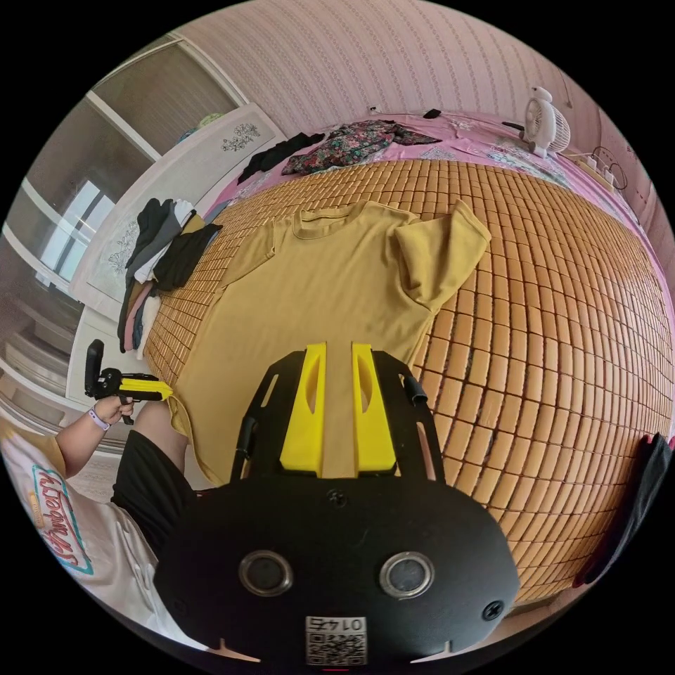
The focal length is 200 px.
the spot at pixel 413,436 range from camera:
6.4 cm
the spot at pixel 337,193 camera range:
38.2 cm
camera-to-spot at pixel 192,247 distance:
53.8 cm
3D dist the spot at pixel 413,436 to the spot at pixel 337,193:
49.5 cm
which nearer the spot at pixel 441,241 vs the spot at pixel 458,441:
the spot at pixel 458,441
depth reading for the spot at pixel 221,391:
28.9 cm
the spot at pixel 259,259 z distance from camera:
38.5 cm
